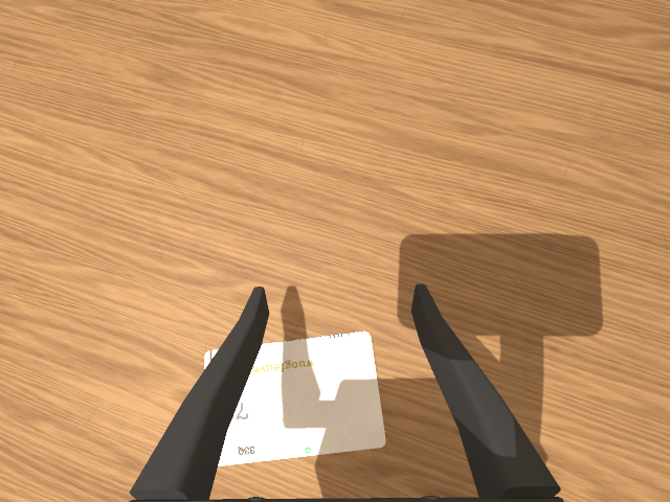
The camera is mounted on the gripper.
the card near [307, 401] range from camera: 0.148 meters.
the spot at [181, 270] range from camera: 0.165 meters.
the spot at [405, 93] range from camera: 0.178 meters.
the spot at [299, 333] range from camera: 0.155 meters.
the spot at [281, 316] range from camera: 0.157 meters.
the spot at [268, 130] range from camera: 0.178 meters.
